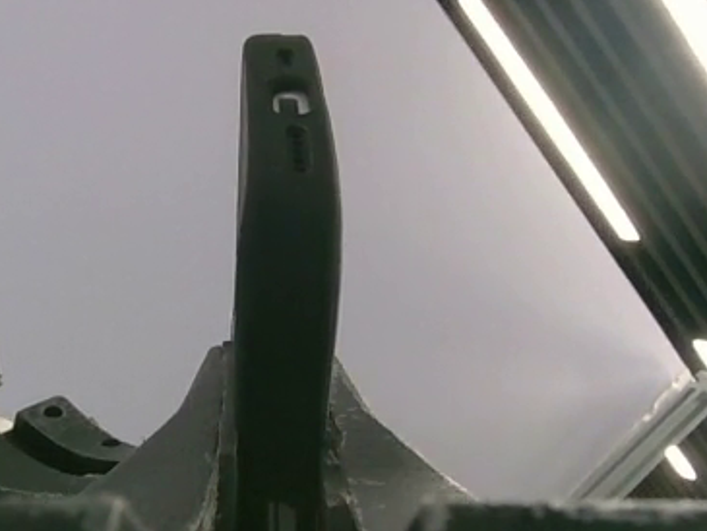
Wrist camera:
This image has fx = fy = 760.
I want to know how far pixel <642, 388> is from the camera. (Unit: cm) 97.7 cm.
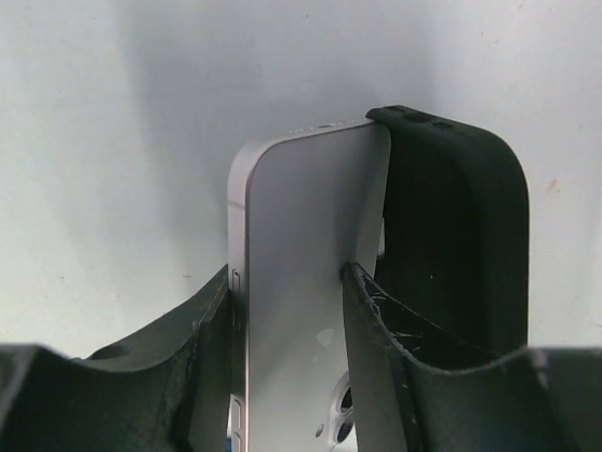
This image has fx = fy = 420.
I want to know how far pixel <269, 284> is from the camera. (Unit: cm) 12.5 cm.
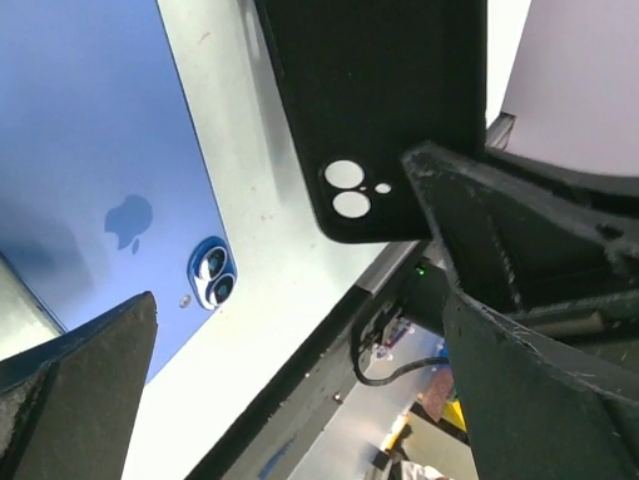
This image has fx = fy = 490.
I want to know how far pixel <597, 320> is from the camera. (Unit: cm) 19.2 cm.
